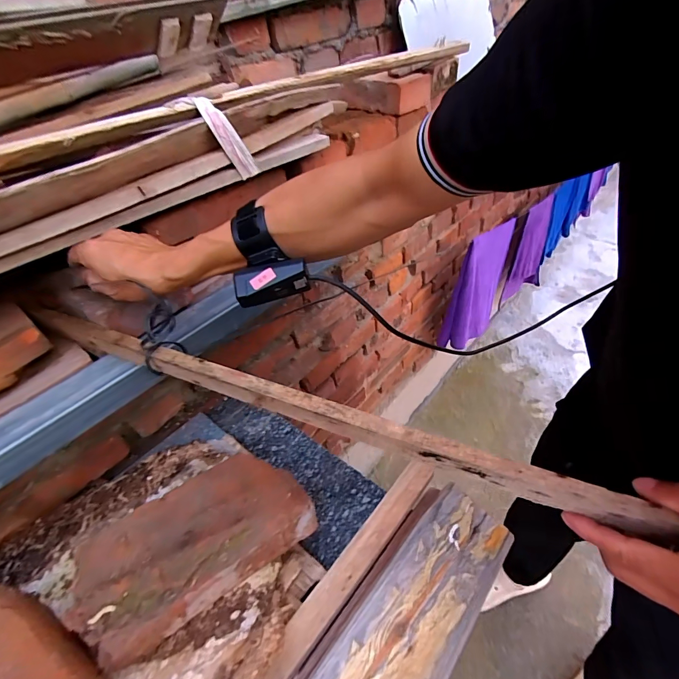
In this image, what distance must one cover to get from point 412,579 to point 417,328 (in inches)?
34.51

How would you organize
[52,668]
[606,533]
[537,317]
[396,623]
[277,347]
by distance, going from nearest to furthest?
[606,533] < [52,668] < [396,623] < [277,347] < [537,317]

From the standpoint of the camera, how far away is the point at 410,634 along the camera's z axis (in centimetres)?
34.5

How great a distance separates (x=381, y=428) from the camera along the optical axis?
11.74 inches

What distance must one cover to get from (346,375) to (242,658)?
0.659 metres

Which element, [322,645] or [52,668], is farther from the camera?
[322,645]

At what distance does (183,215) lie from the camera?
1.517 ft

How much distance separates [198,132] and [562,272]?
2165 mm

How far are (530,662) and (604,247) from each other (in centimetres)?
213.5

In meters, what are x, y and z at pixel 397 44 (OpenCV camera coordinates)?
(0.152, -0.763, 0.937)

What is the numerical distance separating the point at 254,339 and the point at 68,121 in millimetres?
379

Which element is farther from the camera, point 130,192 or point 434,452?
point 130,192

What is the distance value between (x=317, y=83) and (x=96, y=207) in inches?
12.64

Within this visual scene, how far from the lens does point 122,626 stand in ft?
1.008

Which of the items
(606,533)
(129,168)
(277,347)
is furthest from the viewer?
(277,347)

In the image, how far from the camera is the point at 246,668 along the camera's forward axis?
31.2cm

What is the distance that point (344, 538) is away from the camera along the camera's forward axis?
44.7 centimetres

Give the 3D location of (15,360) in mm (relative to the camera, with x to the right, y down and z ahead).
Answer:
(-341, 23, 398)

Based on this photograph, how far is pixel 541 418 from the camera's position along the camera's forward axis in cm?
140.7

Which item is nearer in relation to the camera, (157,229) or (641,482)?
(641,482)

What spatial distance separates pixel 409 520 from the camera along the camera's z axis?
16.50 inches

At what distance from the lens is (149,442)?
22.35 inches

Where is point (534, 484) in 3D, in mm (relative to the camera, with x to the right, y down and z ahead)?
(143, 106, 261)
